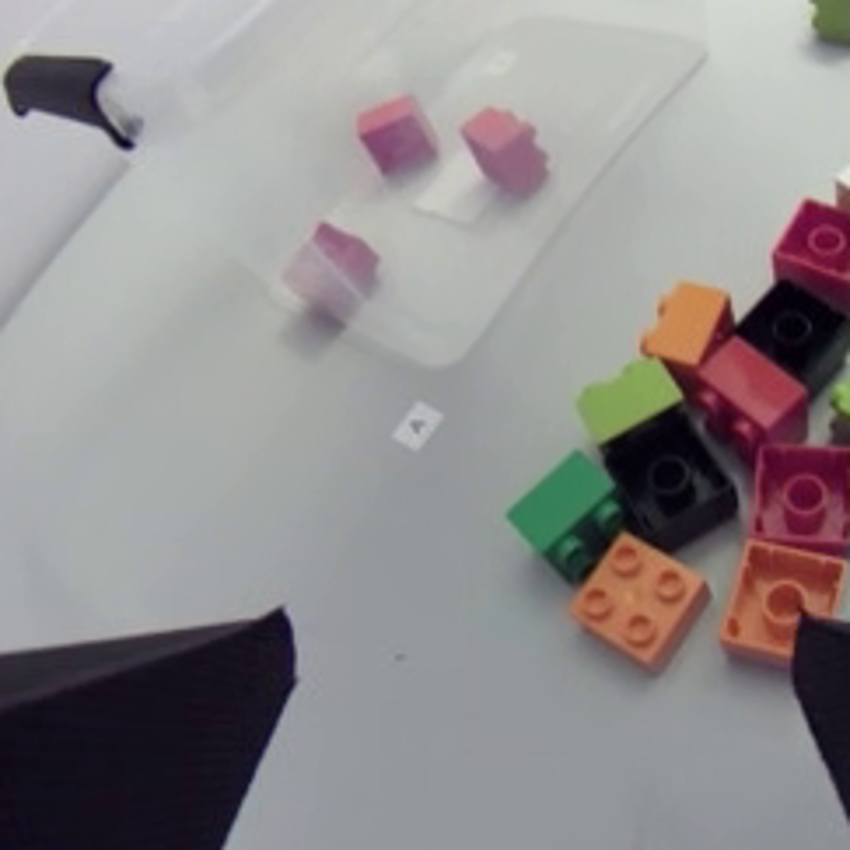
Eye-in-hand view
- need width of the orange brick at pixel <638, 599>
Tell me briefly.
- The true width of the orange brick at pixel <638, 599> is 1.3 in.
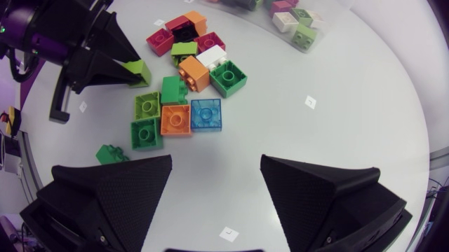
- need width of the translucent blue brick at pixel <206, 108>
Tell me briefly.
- The true width of the translucent blue brick at pixel <206, 108> is 1.2 in.
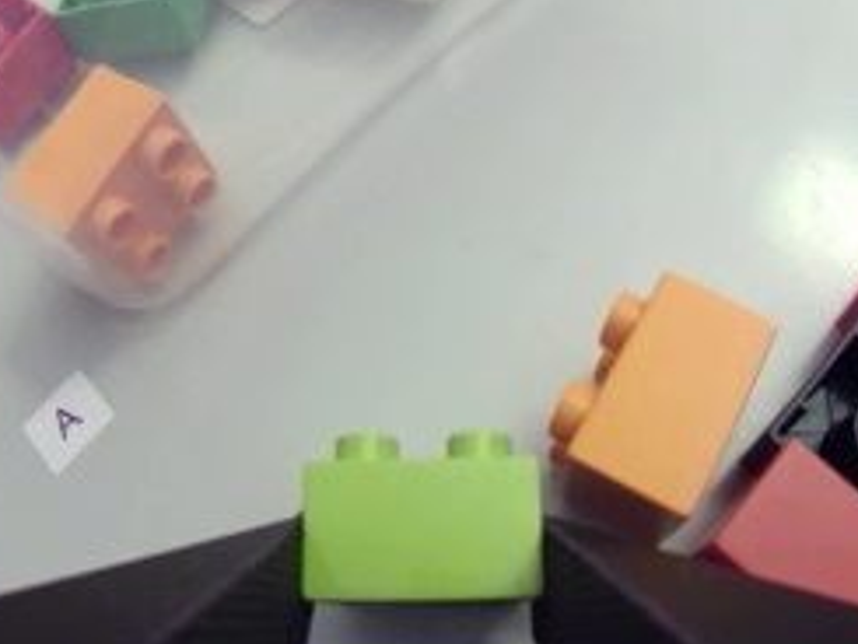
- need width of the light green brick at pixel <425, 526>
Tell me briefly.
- The true width of the light green brick at pixel <425, 526> is 0.7 in.
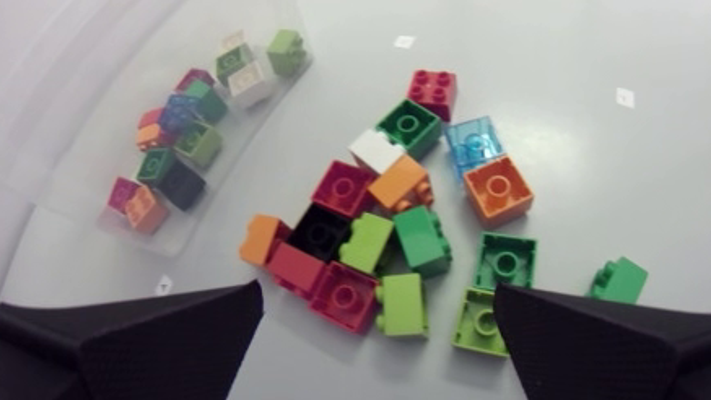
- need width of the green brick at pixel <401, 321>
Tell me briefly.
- The true width of the green brick at pixel <401, 321> is 0.8 in.
